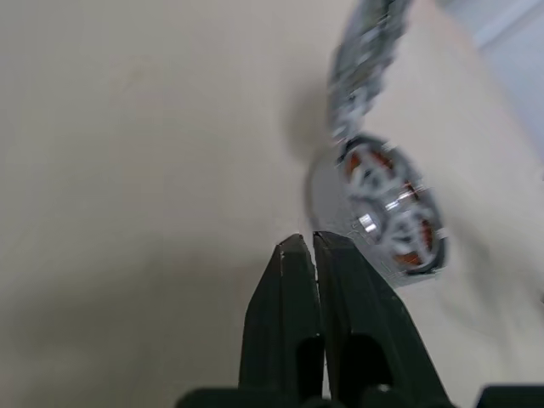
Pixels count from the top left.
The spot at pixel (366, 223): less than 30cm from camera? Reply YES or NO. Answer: YES
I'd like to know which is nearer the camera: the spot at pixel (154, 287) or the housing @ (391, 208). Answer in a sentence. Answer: Comparing the spot at pixel (154, 287) and the housing @ (391, 208), the smaller distance from the camera belongs to the spot at pixel (154, 287).
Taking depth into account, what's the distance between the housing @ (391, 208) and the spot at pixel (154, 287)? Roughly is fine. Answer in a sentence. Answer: The actual distance between the housing @ (391, 208) and the spot at pixel (154, 287) is close to 14cm.
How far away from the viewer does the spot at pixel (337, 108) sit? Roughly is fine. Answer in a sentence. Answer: From the viewpoint of this photo, the spot at pixel (337, 108) is 15cm away.
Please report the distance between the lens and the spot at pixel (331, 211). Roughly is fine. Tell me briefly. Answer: The camera depth at the spot at pixel (331, 211) is 18cm.
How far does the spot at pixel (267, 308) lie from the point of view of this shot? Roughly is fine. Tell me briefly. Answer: The spot at pixel (267, 308) sits 7cm from the camera.
